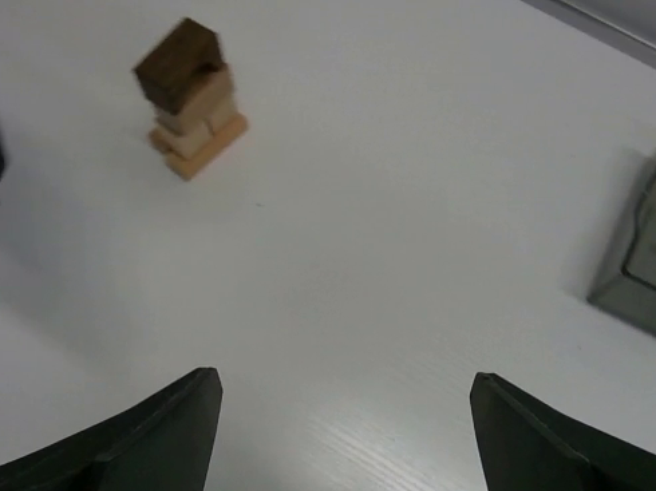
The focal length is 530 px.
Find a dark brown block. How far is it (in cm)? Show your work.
Position in the image: (185, 59)
Edge pixels: (148, 98), (214, 32)
Apparent span = sqrt((214 - 148)**2 + (98 - 32)**2) = 93 px
Actual span ~ 6.6 cm
Distance from the camera = focal length * actual span / apparent span = 530 * 6.6 / 93 = 37.6 cm
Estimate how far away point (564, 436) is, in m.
0.097
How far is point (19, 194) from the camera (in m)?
0.437
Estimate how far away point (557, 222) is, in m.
0.448
